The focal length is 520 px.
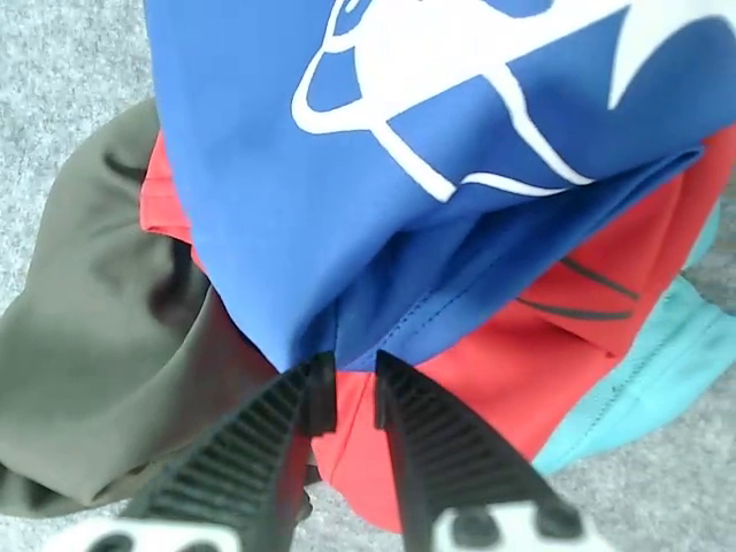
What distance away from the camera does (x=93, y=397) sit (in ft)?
0.534

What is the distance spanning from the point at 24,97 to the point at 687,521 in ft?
1.115

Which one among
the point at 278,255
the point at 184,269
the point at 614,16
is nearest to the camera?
the point at 614,16

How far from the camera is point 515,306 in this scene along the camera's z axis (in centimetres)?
15.6

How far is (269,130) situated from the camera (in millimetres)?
113

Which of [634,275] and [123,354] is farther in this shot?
[123,354]

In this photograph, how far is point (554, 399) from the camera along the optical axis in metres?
0.157

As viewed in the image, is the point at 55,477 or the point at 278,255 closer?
the point at 278,255

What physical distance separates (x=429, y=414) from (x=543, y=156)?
5.9cm

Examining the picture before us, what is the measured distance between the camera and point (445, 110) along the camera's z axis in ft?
0.296

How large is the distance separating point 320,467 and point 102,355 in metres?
0.086

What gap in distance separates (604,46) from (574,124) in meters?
0.016

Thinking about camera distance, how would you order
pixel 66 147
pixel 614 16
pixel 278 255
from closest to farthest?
pixel 614 16 < pixel 278 255 < pixel 66 147

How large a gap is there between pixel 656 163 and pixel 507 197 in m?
0.032

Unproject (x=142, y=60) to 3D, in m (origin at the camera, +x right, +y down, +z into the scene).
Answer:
(-0.097, -0.094, 0.226)

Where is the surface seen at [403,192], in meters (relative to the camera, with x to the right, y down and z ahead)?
(0.007, -0.016, 0.096)

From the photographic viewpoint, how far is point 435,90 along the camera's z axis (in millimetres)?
90

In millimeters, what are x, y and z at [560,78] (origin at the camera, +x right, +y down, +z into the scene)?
(35, -35, 93)

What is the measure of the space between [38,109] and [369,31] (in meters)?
0.211

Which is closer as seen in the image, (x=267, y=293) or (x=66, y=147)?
(x=267, y=293)

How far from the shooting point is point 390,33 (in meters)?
0.095

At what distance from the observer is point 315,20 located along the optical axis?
0.112 m

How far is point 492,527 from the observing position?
0.074 meters
